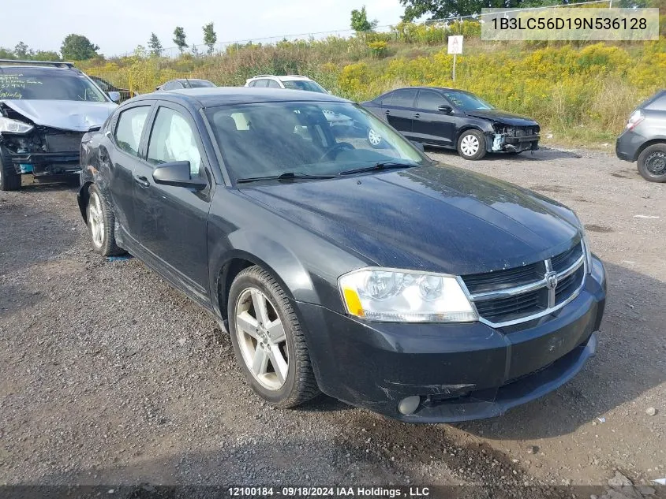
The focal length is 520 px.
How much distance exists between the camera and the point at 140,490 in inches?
90.6

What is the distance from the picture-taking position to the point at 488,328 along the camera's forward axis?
227 cm

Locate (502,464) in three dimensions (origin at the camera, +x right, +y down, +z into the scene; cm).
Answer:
(80, 102, 247)

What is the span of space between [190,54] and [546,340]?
45425 mm

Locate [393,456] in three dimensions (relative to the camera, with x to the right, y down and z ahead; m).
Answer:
(0.29, 0.99, 2.51)

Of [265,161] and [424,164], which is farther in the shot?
[424,164]

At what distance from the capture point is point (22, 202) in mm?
7387

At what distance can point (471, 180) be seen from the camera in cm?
354

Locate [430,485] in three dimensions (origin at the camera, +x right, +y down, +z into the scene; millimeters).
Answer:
(435, 1053, 2336)

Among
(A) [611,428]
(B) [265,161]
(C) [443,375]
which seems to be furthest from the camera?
(B) [265,161]

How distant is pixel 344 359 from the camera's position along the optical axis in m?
2.35

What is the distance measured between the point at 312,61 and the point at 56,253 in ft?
92.8

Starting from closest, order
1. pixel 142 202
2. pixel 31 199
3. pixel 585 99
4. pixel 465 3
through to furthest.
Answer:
pixel 142 202 → pixel 31 199 → pixel 585 99 → pixel 465 3

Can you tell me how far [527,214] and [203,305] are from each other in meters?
2.06

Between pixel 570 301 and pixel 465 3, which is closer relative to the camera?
pixel 570 301

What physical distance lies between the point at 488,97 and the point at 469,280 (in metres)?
16.2

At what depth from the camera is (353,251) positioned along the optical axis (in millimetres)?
2375

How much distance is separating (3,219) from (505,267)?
6.45 meters

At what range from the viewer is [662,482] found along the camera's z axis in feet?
7.75

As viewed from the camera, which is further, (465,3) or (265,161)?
(465,3)

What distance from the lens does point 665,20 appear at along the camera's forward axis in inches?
1046

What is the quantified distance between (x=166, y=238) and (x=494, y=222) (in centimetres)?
216

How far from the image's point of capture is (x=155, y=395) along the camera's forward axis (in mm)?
3001
